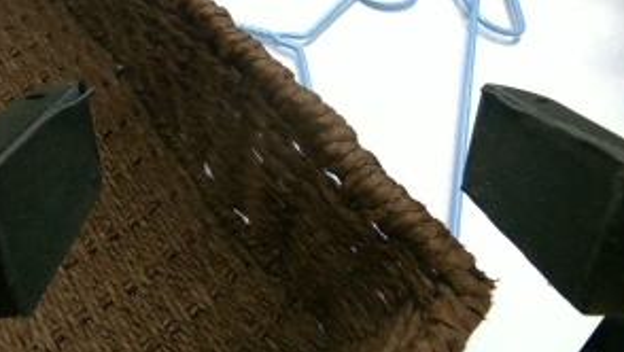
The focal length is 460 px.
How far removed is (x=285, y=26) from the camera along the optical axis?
0.947ft

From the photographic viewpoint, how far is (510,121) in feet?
0.301

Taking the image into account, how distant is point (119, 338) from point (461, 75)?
24.0 cm

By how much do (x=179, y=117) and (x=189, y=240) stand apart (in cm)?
5.7

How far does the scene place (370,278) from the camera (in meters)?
0.137

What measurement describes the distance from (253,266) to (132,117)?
10.2 cm

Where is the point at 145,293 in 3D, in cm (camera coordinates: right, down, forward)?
(-7.3, 5.2, 19.7)

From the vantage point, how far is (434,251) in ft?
0.336

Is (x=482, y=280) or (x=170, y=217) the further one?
(x=170, y=217)

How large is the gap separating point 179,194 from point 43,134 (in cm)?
14.8

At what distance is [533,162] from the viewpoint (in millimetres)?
87

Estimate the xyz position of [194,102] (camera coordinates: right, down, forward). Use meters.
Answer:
(-0.046, -0.028, 0.173)

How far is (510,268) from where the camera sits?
0.782 ft

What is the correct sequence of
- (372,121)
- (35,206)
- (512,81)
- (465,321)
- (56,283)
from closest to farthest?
(35,206) → (465,321) → (56,283) → (372,121) → (512,81)

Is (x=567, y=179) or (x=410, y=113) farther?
(x=410, y=113)

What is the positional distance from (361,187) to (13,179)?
7.1 centimetres

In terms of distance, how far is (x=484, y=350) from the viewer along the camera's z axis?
0.715 ft

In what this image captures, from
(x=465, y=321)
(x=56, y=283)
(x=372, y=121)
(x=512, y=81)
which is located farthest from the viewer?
(x=512, y=81)

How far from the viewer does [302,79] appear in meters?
0.271

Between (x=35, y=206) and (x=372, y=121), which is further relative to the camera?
(x=372, y=121)

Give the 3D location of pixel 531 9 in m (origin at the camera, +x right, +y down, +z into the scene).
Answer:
(0.151, -0.116, 0.332)

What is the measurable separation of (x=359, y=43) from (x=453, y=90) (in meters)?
0.063

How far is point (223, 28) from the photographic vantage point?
12.3 centimetres
